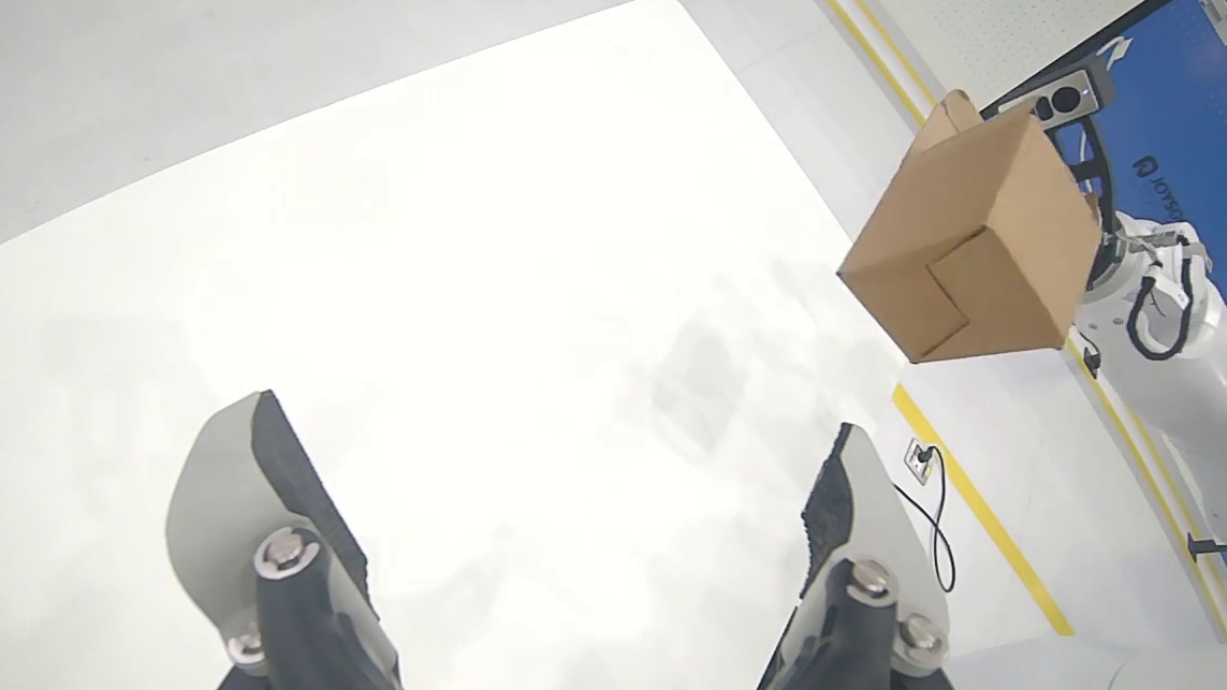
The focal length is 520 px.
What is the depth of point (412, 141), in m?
0.413
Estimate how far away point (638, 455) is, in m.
0.446
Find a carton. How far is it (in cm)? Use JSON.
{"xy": [982, 249], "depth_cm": 22.4}
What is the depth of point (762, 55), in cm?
197.8
